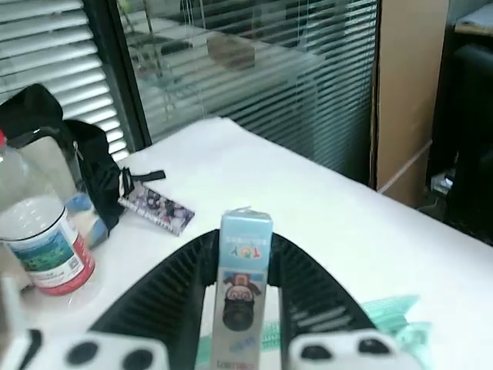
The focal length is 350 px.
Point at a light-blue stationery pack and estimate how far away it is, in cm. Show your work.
Location: (246, 262)
Edge pixels: (216, 287), (265, 291)
Apparent span = sqrt((265 - 216)^2 + (291 - 287)^2) = 49 px
Actual span ≈ 1.8 cm
Distance from the camera = focal length * actual span / apparent span = 350 * 1.8 / 49 = 12.9 cm
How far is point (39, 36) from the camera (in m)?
0.520
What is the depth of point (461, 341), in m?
0.340
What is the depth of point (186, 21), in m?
0.669
